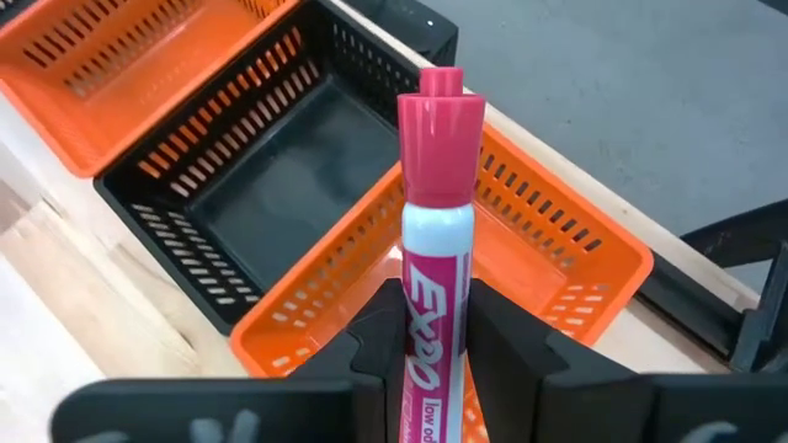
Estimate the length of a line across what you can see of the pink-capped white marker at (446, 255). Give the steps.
True size ≈ 1.5 cm
Edges: (403, 255), (472, 255)
Apparent size = 472 - 403 = 69 px
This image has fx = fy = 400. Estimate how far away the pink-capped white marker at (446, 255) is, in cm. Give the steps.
Depth = focal length × true size / apparent size = 400 × 1.5 / 69 = 8.7 cm
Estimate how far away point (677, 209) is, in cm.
106.0
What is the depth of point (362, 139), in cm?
25.1
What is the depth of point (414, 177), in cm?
8.5
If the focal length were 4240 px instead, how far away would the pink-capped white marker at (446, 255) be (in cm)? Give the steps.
Depth = focal length × true size / apparent size = 4240 × 1.5 / 69 = 92.2 cm
